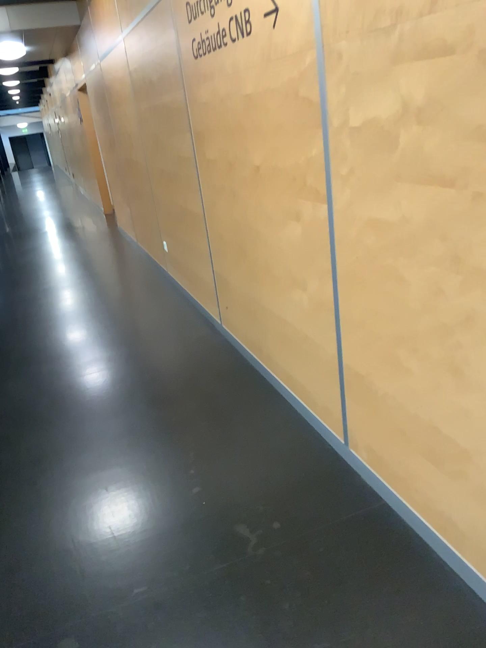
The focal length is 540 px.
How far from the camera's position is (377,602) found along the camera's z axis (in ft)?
5.25

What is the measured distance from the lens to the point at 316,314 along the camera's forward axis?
7.21 feet

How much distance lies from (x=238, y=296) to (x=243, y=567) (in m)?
1.64

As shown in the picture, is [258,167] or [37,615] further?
[258,167]

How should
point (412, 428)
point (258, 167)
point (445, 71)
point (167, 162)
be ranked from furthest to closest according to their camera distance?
point (167, 162) > point (258, 167) > point (412, 428) > point (445, 71)

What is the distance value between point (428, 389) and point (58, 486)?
161cm

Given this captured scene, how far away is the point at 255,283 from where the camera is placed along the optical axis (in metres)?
2.79

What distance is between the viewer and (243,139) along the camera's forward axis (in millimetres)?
2465

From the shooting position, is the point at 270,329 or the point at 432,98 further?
the point at 270,329

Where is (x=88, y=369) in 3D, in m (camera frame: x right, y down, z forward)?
(-0.97, 0.33, 3.42)

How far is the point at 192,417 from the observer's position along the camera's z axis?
2.73 metres

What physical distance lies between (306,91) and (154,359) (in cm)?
208

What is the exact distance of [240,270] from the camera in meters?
2.97

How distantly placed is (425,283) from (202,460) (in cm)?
134

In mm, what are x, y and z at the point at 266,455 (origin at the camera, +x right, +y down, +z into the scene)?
(104, 606, 2352)

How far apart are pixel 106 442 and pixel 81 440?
0.15 m

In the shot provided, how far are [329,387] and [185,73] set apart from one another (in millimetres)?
1983

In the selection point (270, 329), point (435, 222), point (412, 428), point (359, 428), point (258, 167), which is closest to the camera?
point (435, 222)

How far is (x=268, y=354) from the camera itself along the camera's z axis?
9.51 ft

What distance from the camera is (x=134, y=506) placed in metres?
2.14

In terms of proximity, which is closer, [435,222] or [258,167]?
[435,222]

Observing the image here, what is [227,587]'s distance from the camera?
1721 millimetres

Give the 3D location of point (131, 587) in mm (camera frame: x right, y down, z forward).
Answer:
(-362, 888, 1770)
